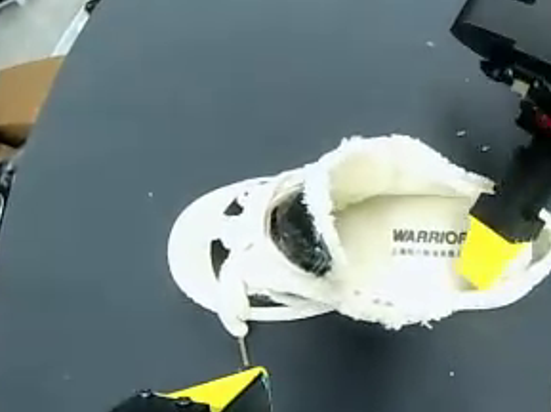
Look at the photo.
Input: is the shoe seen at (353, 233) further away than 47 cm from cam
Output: No.
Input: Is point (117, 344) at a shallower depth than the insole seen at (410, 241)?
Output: No.
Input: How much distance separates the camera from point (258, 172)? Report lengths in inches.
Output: 12.7 in.
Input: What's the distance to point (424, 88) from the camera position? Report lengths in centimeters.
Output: 31.2 cm.
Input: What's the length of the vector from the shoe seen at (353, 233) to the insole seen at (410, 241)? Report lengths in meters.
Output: 0.039 m.
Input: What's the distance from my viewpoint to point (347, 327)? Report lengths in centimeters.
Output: 26.7 cm.
